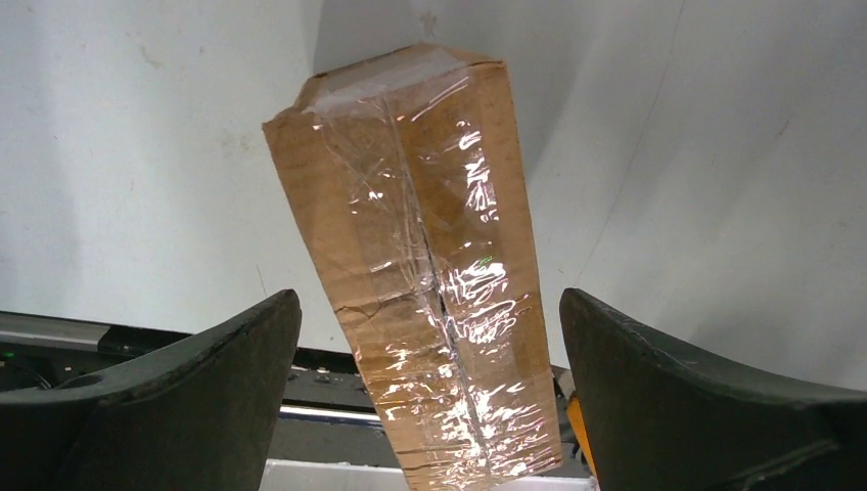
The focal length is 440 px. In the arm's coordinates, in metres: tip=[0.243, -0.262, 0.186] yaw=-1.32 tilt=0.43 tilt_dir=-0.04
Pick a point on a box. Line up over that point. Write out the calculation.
Box: at (393, 140)
Where the gripper would land: (427, 288)
Gap right in the picture: about -0.009 m
Gap up in the picture: about 0.052 m
Picture right, in the arm's axes = (cos(yaw), sin(yaw)) = (cos(-1.32), sin(-1.32)) = (0.248, -0.969)
Picture up, in the arm's axes = (-sin(yaw), cos(yaw)) = (0.969, 0.248)
Move = gap right * picture right + gap up * picture up = -0.009 * (0.248, -0.969) + 0.052 * (0.969, 0.248) = (0.048, 0.022) m
New position = tip + move = (0.243, -0.262) + (0.048, 0.022) = (0.291, -0.240) m
Distance to move = sqrt(0.048^2 + 0.022^2) = 0.053 m
Already lined up (within 0.02 m)? 0.053 >= 0.02, so no
